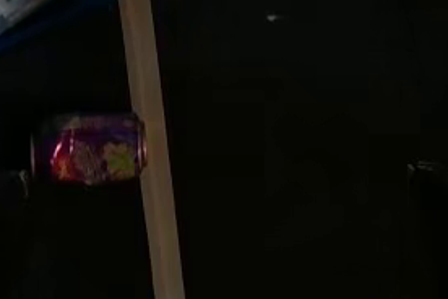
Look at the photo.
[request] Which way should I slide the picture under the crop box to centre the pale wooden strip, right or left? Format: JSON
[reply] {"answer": "right"}
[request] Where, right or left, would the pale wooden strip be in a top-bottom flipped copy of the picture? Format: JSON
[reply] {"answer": "left"}
